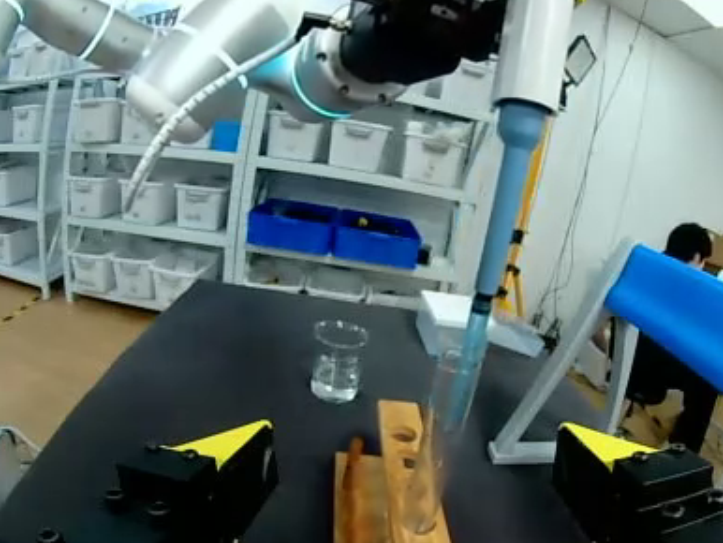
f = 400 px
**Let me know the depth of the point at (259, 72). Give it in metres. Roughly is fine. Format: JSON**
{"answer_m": 0.4}

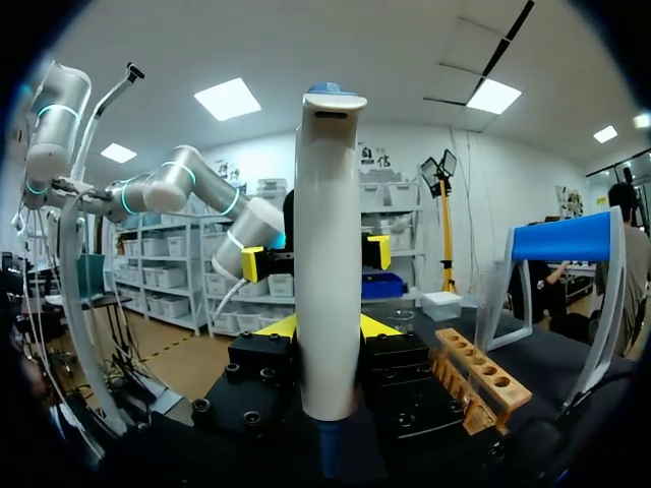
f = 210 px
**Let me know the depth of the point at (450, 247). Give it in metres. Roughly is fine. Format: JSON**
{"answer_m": 1.8}

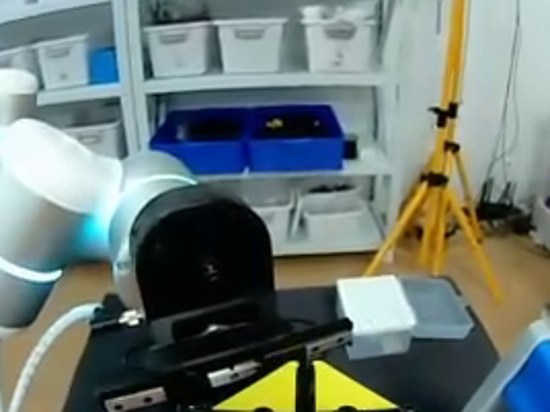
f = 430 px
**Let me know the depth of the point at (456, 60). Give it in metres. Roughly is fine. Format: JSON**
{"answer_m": 1.7}

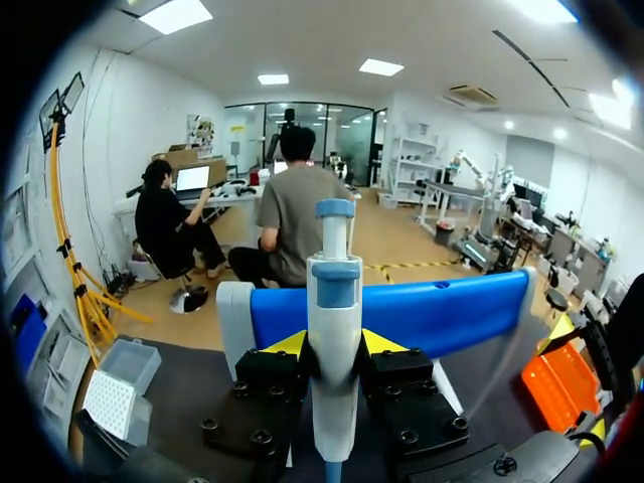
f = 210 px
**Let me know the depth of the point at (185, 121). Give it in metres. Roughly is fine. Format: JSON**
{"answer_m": 2.6}

